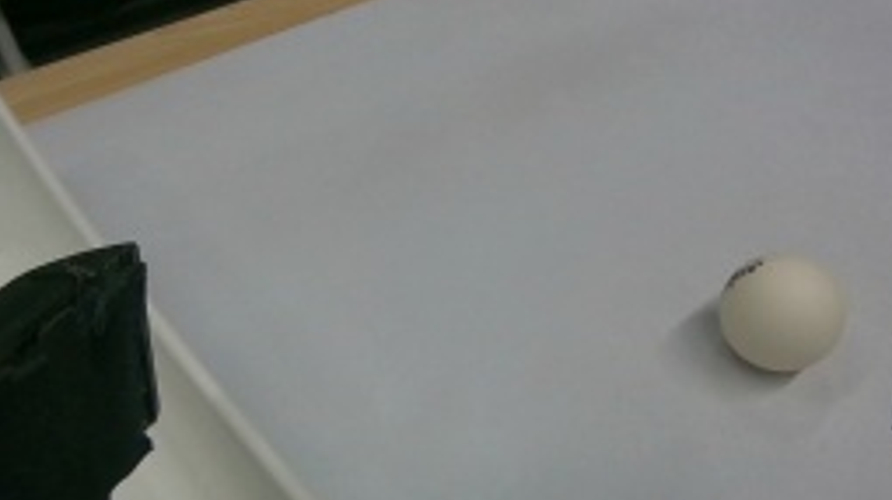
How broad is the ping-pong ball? 1.5in
